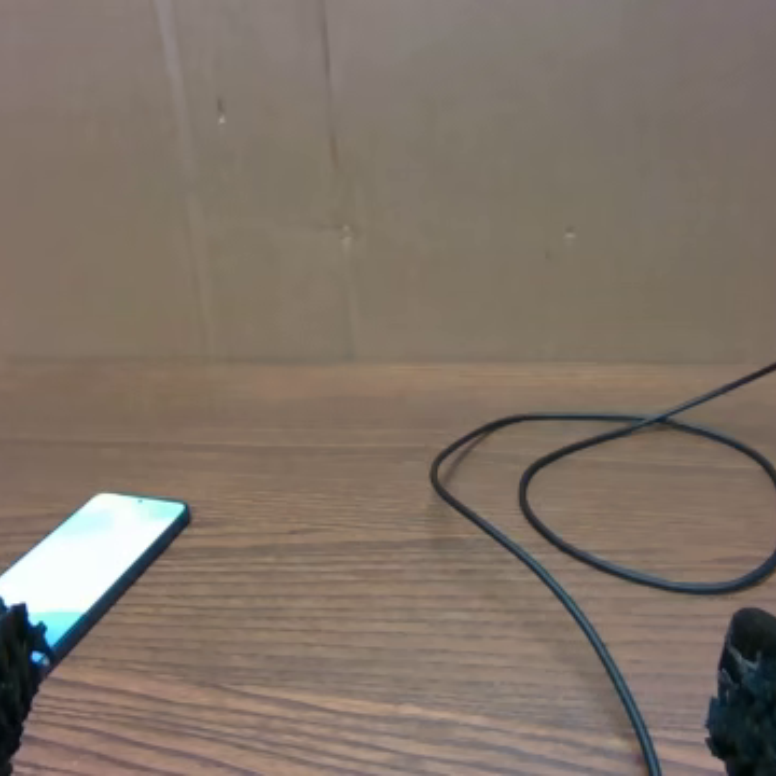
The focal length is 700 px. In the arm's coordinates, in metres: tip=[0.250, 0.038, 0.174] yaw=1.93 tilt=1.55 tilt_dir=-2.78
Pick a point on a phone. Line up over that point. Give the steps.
Phone: pixel (80, 563)
Spot straight below the gripper: below the picture
Gap right in the picture ~ -0.190 m
Gap up in the picture ~ 0.247 m
Picture right, in the arm's axes = (cos(yaw), sin(yaw)) = (cos(1.93), sin(1.93)) = (-0.352, 0.936)
Picture up, in the arm's axes = (-sin(yaw), cos(yaw)) = (-0.936, -0.352)
Move = gap right * picture right + gap up * picture up = -0.190 * (-0.352, 0.936) + 0.247 * (-0.936, -0.352) = (-0.164, -0.265) m
Target = tip + move = (0.250, 0.038) + (-0.164, -0.265) = (0.086, -0.227) m
Length of the move = sqrt((-0.164)**2 + (-0.265)**2) = 0.312 m
Already lined up (within 0.02 m)? 0.312 >= 0.02, so no
